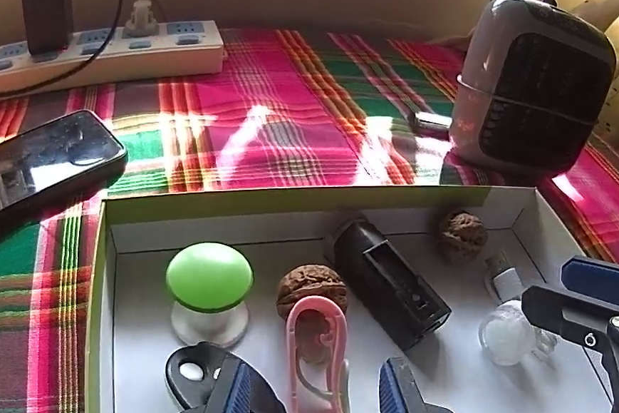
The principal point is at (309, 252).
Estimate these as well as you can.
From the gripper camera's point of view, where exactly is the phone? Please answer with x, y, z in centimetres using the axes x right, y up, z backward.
-17.6, 4.3, -20.7

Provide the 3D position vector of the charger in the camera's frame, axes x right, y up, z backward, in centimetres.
-21.6, 20.1, -27.0

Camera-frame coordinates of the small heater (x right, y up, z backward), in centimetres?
15.0, 11.8, -25.4

